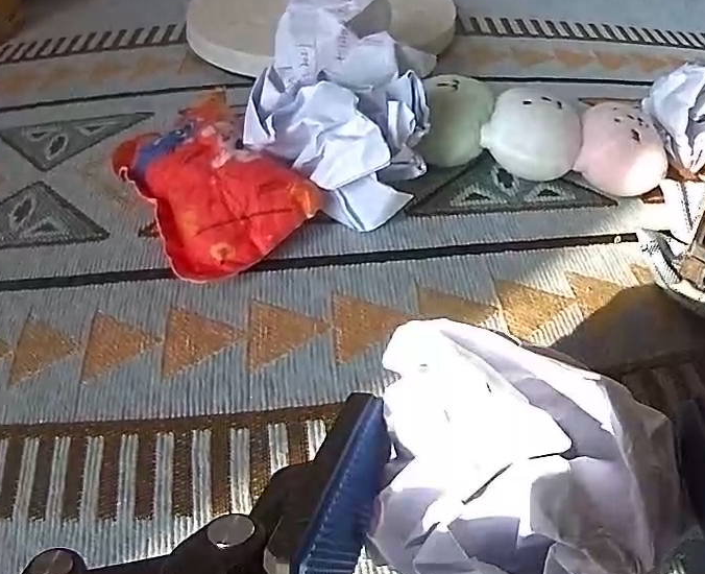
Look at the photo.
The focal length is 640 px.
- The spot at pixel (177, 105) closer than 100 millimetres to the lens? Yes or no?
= No
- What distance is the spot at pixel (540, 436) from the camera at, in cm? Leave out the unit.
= 9.2
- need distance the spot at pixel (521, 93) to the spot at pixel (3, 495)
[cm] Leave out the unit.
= 23.3
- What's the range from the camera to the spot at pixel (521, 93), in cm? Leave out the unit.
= 24.3
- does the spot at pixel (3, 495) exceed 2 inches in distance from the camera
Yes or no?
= Yes
